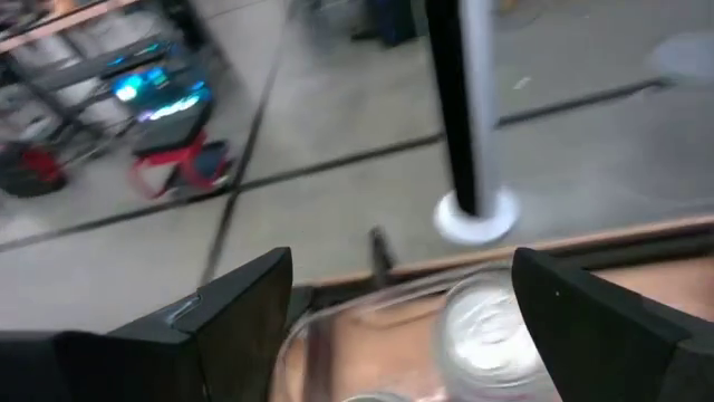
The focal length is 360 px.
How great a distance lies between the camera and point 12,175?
7.832 feet

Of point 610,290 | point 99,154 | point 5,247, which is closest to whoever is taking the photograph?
point 610,290

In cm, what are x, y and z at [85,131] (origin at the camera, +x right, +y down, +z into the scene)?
(-216.0, -58.3, 281.0)

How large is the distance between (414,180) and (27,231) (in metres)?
2.443

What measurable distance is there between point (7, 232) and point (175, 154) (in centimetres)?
137.6

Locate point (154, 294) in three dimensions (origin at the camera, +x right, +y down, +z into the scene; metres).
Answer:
(-0.871, 0.376, 1.520)

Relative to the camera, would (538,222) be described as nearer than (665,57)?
Yes

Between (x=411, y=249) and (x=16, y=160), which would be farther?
(x=16, y=160)

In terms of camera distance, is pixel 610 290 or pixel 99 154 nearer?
pixel 610 290

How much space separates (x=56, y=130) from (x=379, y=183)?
2.688m

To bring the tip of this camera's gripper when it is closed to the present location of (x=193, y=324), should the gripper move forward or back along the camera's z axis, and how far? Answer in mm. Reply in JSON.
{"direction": "back", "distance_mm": 48}

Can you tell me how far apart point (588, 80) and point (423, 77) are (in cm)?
81.3

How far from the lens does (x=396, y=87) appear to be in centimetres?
203.0

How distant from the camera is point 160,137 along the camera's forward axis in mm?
2058

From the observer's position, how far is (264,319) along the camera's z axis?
3.36 inches

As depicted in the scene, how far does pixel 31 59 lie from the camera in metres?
2.521

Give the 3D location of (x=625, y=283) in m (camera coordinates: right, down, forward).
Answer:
(0.206, 0.060, 0.278)

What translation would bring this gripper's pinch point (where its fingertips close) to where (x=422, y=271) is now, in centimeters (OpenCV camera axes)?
(4.5, 4.0, 21.3)

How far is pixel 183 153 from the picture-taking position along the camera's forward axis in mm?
1963

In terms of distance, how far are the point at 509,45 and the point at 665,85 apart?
799 mm

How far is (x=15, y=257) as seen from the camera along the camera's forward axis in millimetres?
2094

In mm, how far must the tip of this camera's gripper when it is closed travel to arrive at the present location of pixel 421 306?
226

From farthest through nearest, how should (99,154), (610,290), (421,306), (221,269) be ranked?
(99,154)
(221,269)
(421,306)
(610,290)

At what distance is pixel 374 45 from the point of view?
2499 millimetres

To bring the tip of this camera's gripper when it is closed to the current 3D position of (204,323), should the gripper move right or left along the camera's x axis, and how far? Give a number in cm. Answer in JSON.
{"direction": "left", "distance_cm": 3.7}

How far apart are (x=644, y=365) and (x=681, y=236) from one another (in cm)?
29.3

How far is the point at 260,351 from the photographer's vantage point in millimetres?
83
